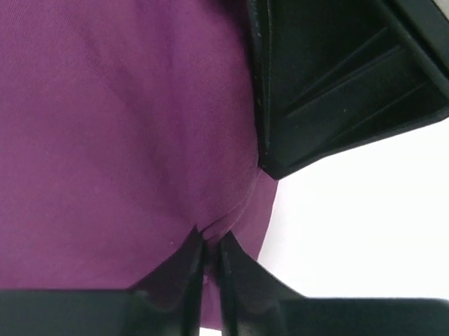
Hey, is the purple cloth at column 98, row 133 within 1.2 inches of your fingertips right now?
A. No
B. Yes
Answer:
A.
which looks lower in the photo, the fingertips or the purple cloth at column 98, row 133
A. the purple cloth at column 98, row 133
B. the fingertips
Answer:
B.
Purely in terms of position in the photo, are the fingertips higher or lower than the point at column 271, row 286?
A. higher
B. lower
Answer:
A.
